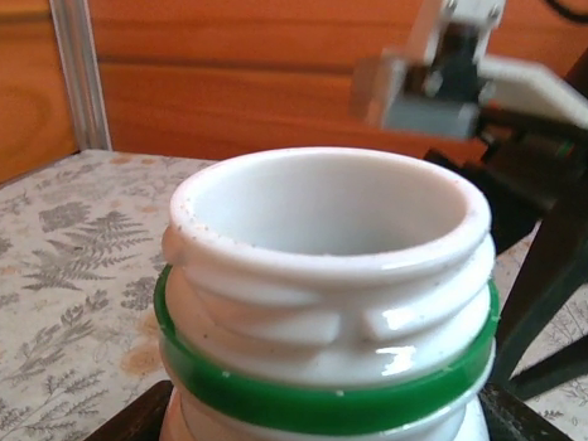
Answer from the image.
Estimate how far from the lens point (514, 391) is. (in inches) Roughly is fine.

7

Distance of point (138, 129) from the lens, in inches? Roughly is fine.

30

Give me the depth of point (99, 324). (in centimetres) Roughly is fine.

36

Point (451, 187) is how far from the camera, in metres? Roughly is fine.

0.06

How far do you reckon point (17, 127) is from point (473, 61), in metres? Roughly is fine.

0.68

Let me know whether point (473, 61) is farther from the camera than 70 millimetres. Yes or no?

Yes.

